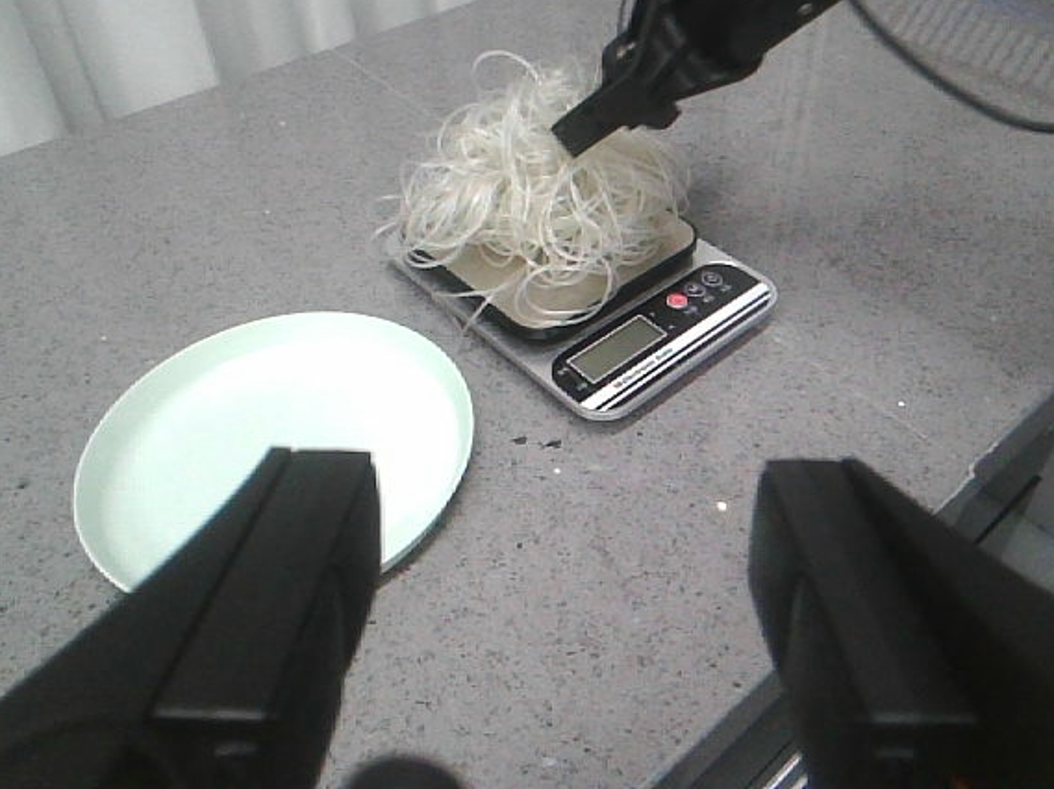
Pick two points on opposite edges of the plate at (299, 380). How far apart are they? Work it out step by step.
True span: about 18.0 cm
Edges: (81, 463), (470, 429)
Apparent span = sqrt((470 - 81)^2 + (463 - 429)^2) = 390 px
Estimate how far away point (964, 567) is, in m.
0.084
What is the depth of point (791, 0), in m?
0.381
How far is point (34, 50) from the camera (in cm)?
68.2
